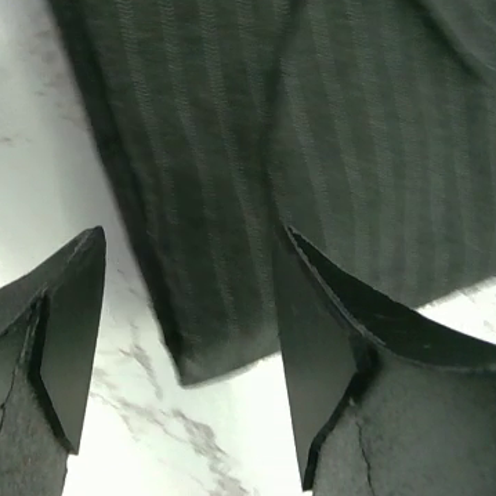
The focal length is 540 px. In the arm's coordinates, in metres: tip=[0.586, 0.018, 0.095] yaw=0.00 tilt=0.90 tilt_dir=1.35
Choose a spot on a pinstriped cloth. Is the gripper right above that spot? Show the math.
Pinstriped cloth: pixel (315, 44)
Going straight down, the gripper lands at: (173, 232)
Offset right in the picture ≈ 0.039 m
Offset up in the picture ≈ 0.056 m
Picture right, in the arm's axes = (cos(yaw), sin(yaw)) = (cos(0.00), sin(0.00)) = (1.000, 0.000)
Picture up, in the arm's axes = (-sin(yaw), cos(yaw)) = (0.000, 1.000)
Move = offset right × picture right + offset up × picture up = 0.039 × (1.000, 0.000) + 0.056 × (0.000, 1.000) = (0.039, 0.056) m
Target = tip + move = (0.586, 0.018) + (0.039, 0.056) = (0.625, 0.074) m
Distance to move = √(0.039² + 0.056²) = 0.068 m
Lined up (within 0.02 m)? 0.068 ≥ 0.02, so no
